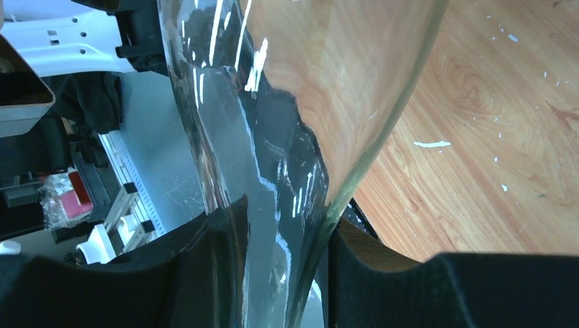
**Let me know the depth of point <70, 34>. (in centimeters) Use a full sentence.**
Relative to the camera, point <70, 34> sits at a depth of 32.5 centimeters.

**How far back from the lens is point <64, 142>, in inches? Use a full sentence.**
The camera sees point <64, 142> at a depth of 102.1 inches.

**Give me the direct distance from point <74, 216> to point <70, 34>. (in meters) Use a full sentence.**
Going straight from point <74, 216> to point <70, 34> covers 3.372 meters.

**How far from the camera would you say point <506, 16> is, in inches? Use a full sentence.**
Measured from the camera, point <506, 16> is 9.6 inches away.

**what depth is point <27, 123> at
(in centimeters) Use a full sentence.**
From the lens, point <27, 123> is about 12.6 centimeters away.

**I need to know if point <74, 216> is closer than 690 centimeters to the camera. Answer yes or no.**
yes

